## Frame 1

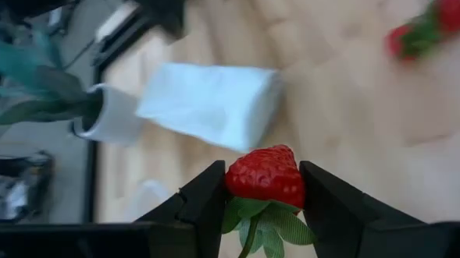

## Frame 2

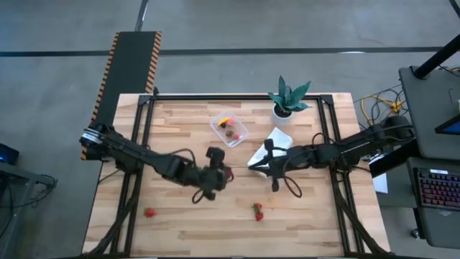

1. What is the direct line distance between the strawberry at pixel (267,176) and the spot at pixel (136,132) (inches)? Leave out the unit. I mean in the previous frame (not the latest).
16.0
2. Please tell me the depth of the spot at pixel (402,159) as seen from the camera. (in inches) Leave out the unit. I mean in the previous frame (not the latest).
8.4
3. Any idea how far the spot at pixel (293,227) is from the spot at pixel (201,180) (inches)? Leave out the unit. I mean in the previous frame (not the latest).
1.5
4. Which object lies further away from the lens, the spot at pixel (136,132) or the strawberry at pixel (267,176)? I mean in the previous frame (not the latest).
spot at pixel (136,132)
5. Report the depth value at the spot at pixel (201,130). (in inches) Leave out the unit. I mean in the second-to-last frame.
13.3
